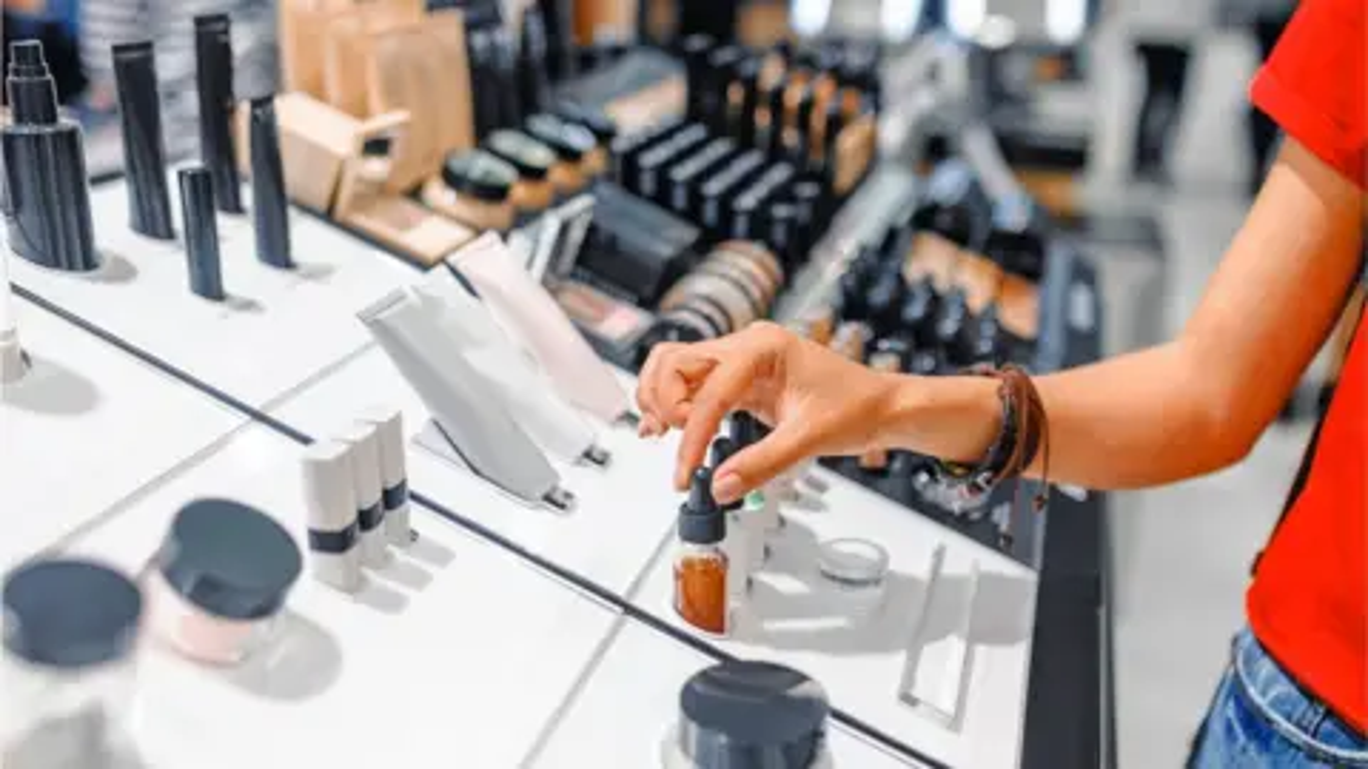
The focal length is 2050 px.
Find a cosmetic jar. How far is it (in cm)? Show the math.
Location: (220, 579)
Edges: (192, 659), (249, 508)
Size in the image = √((249 - 192)² + (659 - 508)²) = 161 px
True size ≈ 7.1 cm
Depth = focal length × true size / size in the image = 2050 × 7.1 / 161 = 90.4 cm
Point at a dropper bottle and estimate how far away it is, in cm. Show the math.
Location: (702, 559)
Edges: (699, 468), (705, 630)
Size in the image = √((705 - 699)² + (630 - 468)²) = 162 px
True size ≈ 8.5 cm
Depth = focal length × true size / size in the image = 2050 × 8.5 / 162 = 107.6 cm
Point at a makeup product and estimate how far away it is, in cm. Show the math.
Location: (460, 403)
Edges: (377, 303), (557, 508)
Size in the image = √((557 - 377)² + (508 - 303)²) = 273 px
True size ≈ 15.1 cm
Depth = focal length × true size / size in the image = 2050 × 15.1 / 273 = 113.4 cm
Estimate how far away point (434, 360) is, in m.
1.121
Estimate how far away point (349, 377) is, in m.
1.171
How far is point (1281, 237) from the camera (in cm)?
107.6
